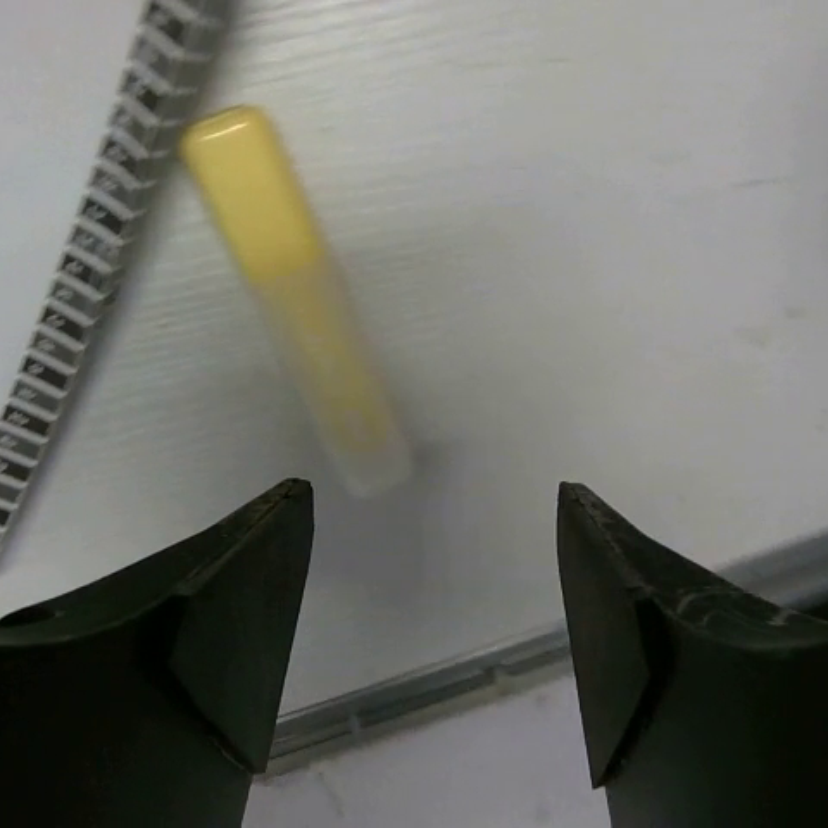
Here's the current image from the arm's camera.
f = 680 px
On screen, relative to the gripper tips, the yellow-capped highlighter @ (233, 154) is higher.
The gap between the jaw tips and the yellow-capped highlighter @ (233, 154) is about 3.9 inches.
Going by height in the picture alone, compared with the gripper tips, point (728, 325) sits higher.
